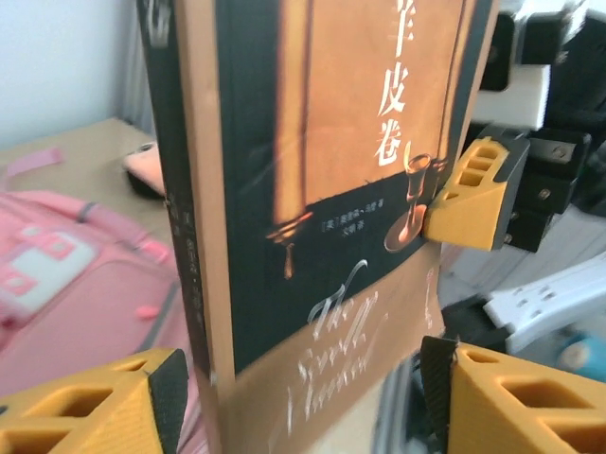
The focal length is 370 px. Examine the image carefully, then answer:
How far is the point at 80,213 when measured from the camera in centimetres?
50.1

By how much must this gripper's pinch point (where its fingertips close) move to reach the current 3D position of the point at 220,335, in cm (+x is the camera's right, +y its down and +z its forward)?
(-2.1, -0.6, 0.1)

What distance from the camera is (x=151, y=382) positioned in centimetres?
7.4

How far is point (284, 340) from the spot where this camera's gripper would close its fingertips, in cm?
2.2

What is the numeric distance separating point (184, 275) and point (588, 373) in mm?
792

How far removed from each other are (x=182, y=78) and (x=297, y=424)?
0.122 meters

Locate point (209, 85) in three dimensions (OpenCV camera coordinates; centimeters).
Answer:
(-1.7, -2.7, 7.1)

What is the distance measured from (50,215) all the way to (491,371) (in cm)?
53.1

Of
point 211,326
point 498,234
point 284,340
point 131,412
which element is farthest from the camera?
point 498,234

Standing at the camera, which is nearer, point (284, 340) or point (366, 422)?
point (284, 340)

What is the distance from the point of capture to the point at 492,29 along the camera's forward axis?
0.154m

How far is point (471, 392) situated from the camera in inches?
2.72

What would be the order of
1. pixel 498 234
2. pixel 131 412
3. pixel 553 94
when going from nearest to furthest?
1. pixel 131 412
2. pixel 498 234
3. pixel 553 94

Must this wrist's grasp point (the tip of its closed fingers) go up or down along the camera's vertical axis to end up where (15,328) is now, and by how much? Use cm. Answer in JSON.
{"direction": "down", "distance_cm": 6.4}

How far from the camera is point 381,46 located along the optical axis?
105mm

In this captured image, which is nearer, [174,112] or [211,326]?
[174,112]

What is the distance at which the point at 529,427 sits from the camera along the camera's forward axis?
0.056 metres

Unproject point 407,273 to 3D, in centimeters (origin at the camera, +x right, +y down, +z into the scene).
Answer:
(4.9, 2.2, 16.8)

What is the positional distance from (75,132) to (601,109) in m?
0.802

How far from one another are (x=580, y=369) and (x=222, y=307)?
2.561ft

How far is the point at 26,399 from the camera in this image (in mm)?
67

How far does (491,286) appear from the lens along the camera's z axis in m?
0.770

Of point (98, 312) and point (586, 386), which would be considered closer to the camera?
point (586, 386)

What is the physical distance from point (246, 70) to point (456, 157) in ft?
0.420

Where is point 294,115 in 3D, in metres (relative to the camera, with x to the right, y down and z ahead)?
(-0.001, -0.027, 0.090)

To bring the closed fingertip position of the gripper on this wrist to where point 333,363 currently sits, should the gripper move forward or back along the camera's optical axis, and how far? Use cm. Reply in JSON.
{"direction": "forward", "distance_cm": 4.7}

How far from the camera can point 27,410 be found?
63 mm
